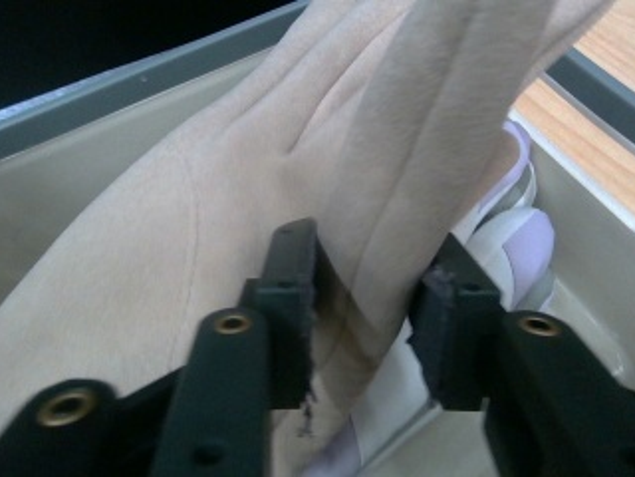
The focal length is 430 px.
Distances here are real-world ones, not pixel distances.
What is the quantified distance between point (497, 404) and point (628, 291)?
4.99 inches

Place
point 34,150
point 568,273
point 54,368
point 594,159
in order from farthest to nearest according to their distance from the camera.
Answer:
point 594,159 > point 568,273 > point 34,150 > point 54,368

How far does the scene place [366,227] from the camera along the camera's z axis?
0.274ft

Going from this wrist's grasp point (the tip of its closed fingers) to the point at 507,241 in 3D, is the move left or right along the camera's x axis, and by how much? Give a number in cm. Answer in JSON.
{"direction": "right", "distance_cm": 5.2}

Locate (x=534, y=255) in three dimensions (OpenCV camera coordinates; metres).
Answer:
(0.070, 0.005, 0.138)

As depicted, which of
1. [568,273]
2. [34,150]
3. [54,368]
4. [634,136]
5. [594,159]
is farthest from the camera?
[594,159]

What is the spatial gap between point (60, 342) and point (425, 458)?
0.130 metres

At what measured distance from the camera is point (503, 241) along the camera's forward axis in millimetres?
138

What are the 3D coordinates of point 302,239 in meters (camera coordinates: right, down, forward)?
(-0.003, 0.000, 0.089)

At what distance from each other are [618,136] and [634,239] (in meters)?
0.038

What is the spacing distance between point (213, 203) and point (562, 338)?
8.1 centimetres

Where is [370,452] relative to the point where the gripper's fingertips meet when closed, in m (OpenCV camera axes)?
(0.005, 0.048, 0.001)

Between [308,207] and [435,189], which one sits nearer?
[435,189]

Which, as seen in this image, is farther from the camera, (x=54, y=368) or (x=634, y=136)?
(x=634, y=136)

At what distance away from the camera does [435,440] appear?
6.37 inches

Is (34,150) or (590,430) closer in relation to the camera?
(590,430)

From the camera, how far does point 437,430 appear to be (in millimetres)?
163

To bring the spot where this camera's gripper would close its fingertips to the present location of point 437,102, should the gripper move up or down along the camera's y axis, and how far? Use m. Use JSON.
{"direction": "up", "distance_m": 0.031}

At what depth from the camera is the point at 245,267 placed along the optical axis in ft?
0.341

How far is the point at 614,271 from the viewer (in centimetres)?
16.0

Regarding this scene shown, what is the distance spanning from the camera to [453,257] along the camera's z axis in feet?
0.279

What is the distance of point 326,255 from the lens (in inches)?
3.56

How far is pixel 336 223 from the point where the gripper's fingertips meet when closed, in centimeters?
2.8

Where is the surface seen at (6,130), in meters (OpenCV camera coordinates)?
(-0.107, -0.037, 0.147)

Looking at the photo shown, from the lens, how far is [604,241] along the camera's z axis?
15.8 centimetres
